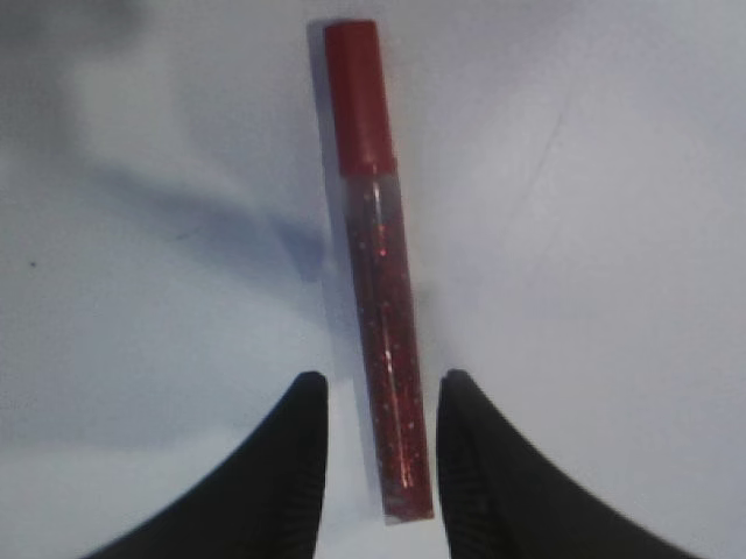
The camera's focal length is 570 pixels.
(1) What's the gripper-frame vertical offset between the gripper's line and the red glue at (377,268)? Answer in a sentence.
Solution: Looking through the wrist camera, the vertical separation between the gripper's forward line and the red glue at (377,268) is 0.022 m up.
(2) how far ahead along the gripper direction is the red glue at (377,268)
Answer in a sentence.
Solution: Along where the gripper points, the separation between its tips and the red glue at (377,268) is 0.026 m.
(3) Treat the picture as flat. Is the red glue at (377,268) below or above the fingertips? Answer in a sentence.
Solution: In the picture, the red glue at (377,268) is above the fingertips.
